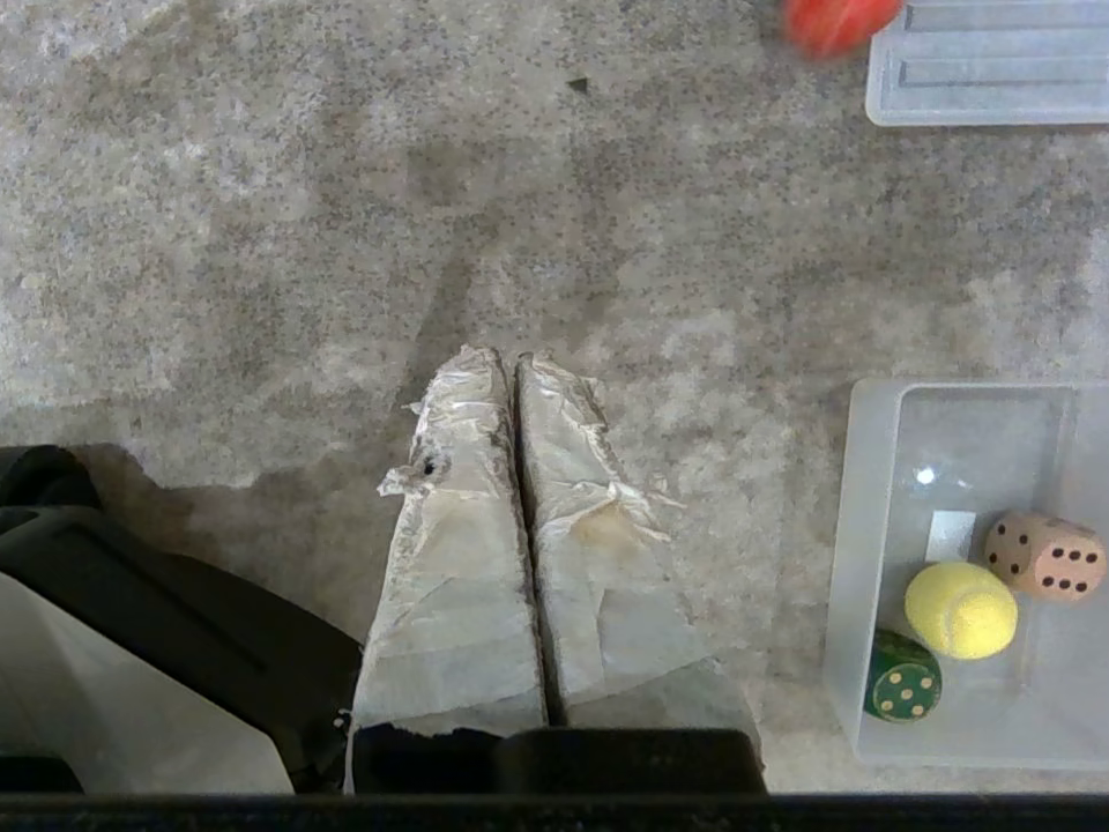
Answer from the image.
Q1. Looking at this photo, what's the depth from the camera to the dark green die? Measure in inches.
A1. about 20.8 in

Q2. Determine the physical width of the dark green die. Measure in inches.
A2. about 2.1 in

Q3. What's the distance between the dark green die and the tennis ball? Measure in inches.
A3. about 2.7 in

